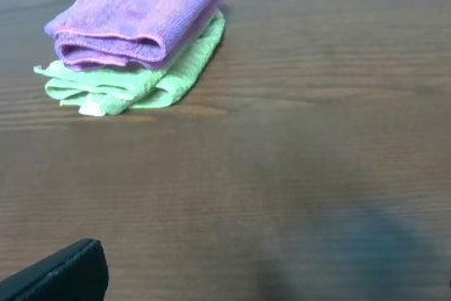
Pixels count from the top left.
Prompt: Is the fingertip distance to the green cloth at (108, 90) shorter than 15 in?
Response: yes

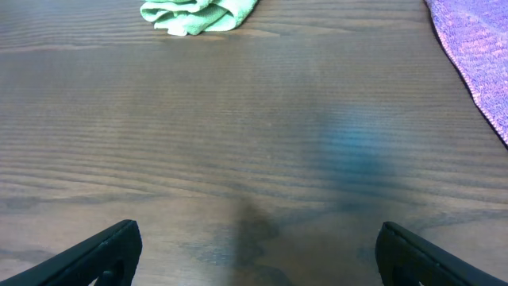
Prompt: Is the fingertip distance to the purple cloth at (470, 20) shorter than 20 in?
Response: yes

